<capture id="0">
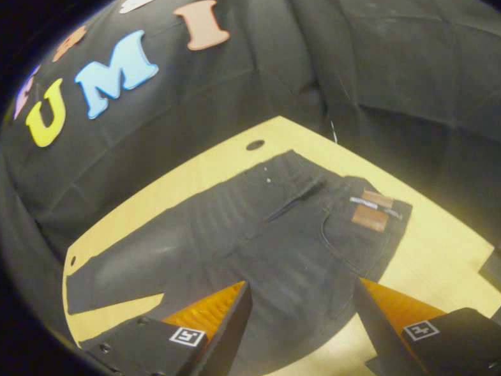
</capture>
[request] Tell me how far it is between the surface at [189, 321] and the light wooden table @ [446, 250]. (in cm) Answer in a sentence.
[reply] I get 28.2 cm.
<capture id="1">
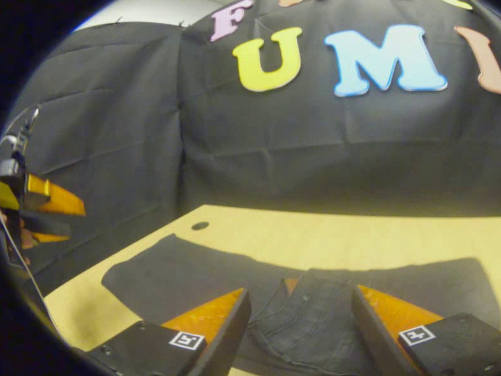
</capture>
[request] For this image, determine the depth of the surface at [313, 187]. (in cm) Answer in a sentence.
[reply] The surface at [313, 187] sits about 80.3 cm away.
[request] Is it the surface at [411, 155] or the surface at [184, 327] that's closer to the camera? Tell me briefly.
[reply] The surface at [184, 327], it seems.
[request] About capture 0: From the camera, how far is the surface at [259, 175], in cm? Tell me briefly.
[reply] Around 39.0 cm.
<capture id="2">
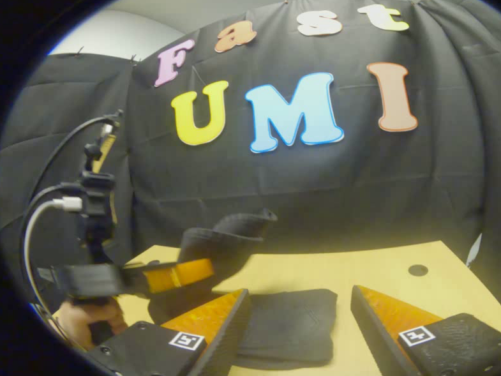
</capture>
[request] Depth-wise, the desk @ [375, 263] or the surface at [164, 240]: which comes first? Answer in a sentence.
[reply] The desk @ [375, 263] is in front.
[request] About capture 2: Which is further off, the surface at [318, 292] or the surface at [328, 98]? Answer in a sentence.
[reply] My answer is the surface at [328, 98].
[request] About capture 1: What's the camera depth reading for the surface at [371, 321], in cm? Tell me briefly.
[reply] Estimated at 7.7 cm.
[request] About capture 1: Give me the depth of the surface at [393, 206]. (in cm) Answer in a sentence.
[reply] The depth is 60.1 cm.
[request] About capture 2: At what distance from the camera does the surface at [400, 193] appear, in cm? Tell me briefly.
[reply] Depth: 63.6 cm.
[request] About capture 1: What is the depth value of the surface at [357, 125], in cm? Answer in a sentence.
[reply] The depth is 62.9 cm.
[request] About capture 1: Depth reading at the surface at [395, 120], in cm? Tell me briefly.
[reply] 52.8 cm or so.
